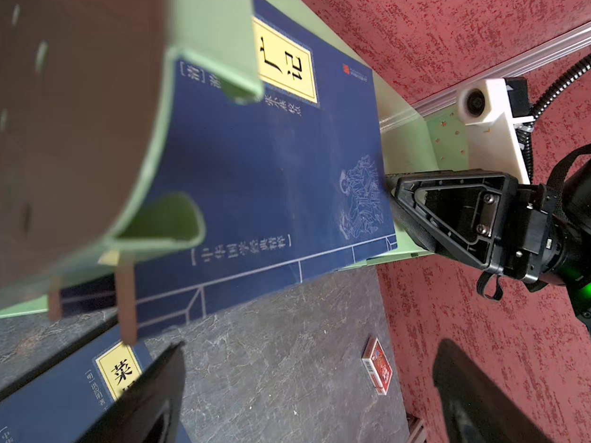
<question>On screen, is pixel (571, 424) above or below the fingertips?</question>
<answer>below</answer>
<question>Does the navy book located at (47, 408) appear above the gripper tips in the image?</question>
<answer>no</answer>
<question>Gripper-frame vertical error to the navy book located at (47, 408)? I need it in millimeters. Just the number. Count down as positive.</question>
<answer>193</answer>
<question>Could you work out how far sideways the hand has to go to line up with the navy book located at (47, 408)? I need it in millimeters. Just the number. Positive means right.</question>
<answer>-218</answer>
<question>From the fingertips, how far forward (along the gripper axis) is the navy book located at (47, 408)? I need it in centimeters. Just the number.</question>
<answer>9.9</answer>
